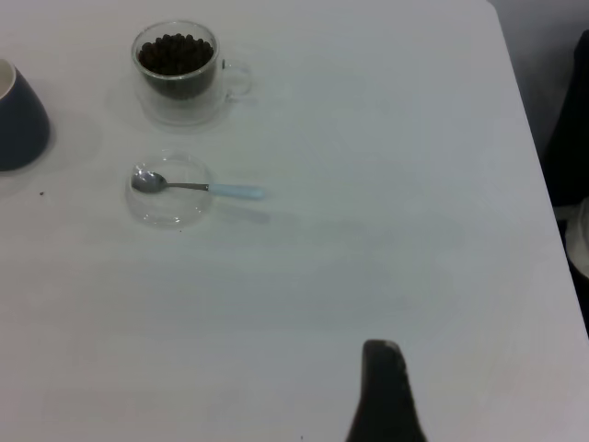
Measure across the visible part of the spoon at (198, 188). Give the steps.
Actual size ≈ 13.0 cm
Edge pixels: (131, 179), (260, 198)
Apparent size = sqrt((260 - 131)^2 + (198 - 179)^2) = 130 px
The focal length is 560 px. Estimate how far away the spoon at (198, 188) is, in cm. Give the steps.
Depth = focal length * actual size / apparent size = 560 * 13.0 / 130 = 56.0 cm
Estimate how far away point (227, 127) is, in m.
0.613
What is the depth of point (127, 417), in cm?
45.0
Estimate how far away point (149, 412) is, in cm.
45.3
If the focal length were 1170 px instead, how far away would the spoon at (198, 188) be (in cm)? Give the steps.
Depth = focal length * actual size / apparent size = 1170 * 13.0 / 130 = 117.0 cm
